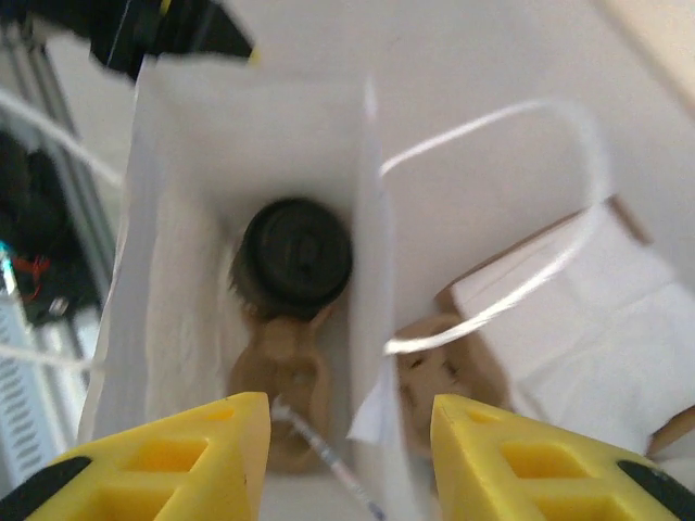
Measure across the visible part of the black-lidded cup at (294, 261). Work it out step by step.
Actual size ≈ 8.4 cm
Opposite edges: (250, 221), (335, 299)
Apparent size = √((335 − 250)² + (299 − 221)²) = 115 px
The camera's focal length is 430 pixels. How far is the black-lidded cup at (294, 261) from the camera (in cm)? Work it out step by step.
Depth = focal length × actual size / apparent size = 430 × 8.4 / 115 = 31.4 cm
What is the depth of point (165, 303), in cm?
24.6
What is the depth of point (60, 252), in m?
0.438
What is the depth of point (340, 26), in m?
0.562
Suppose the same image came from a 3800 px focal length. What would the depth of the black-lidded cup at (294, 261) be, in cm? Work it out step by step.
Depth = focal length × actual size / apparent size = 3800 × 8.4 / 115 = 277.6 cm
